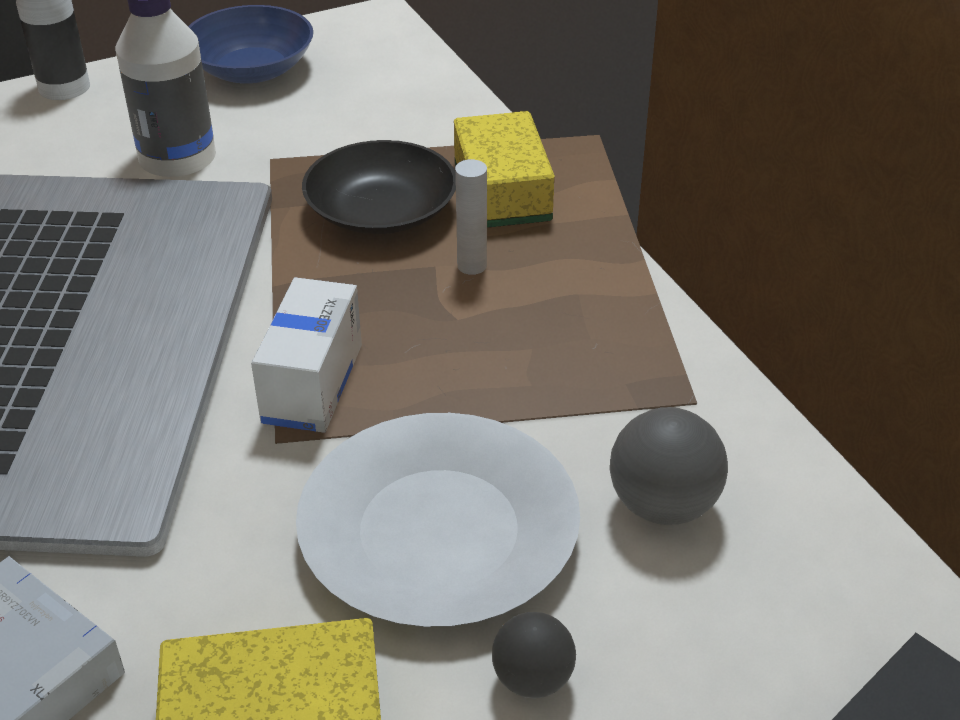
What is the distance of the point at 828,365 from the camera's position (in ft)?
4.380

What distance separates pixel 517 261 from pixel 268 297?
178mm

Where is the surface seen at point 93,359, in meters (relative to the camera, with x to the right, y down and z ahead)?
(-0.249, 0.000, 0.853)

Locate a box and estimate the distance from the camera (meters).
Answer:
(307, 354), 0.795 meters

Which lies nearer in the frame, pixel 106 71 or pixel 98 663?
pixel 98 663

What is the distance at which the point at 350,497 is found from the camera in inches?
30.27

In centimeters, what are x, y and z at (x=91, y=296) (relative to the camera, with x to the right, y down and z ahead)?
(-26.5, -4.3, 90.1)

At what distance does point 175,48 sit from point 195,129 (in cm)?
6.9

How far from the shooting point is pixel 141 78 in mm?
978

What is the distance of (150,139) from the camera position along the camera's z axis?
101.3cm

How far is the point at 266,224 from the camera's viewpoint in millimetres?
986

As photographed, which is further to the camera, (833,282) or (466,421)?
(833,282)

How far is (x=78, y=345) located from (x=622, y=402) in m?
0.355

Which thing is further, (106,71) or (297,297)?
(106,71)

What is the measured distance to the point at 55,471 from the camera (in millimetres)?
779

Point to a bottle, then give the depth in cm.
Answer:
(165, 91), 98.5 cm

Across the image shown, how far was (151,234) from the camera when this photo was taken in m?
0.954

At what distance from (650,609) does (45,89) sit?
2.322 feet

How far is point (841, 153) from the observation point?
1.214 meters
